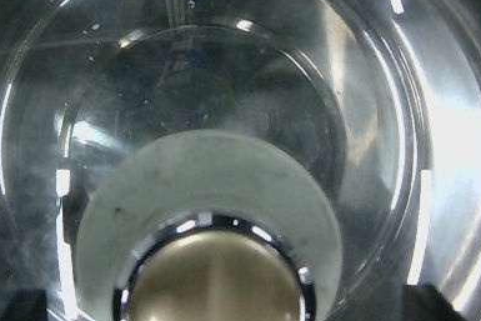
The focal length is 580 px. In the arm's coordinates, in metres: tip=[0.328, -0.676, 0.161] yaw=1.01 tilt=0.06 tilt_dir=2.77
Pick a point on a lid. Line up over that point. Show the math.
Lid: at (240, 31)
Where the gripper would land: (220, 297)
Offset right in the picture ≈ 0.017 m
Offset up in the picture ≈ 0.077 m
Picture right, in the arm's axes = (cos(yaw), sin(yaw)) = (cos(1.01), sin(1.01)) = (0.532, 0.847)
Picture up, in the arm's axes = (-sin(yaw), cos(yaw)) = (-0.847, 0.532)
Move = offset right * picture right + offset up * picture up = 0.017 * (0.532, 0.847) + 0.077 * (-0.847, 0.532) = (-0.056, 0.055) m
Goal = tip + move = (0.328, -0.676) + (-0.056, 0.055) = (0.272, -0.621) m
Length of the move = sqrt((-0.056)^2 + 0.055^2) = 0.078 m
Already lined up (within 0.02 m)? 0.078 >= 0.02, so no
